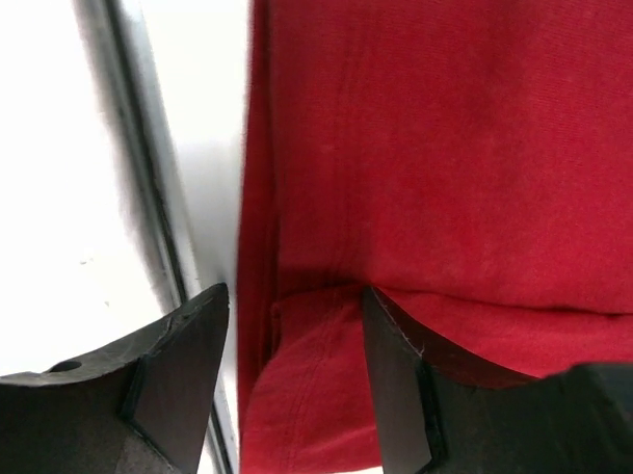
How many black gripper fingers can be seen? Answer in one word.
Two
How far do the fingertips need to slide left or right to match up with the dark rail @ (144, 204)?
Left 0.045 m.
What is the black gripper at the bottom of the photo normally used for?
It is used for grasping and holding objects.
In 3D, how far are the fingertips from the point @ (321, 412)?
Approx. 0.064 m.
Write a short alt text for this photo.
A close-up of folded red fabric on a white surface, with a dark gripper reaching in from the bottom.
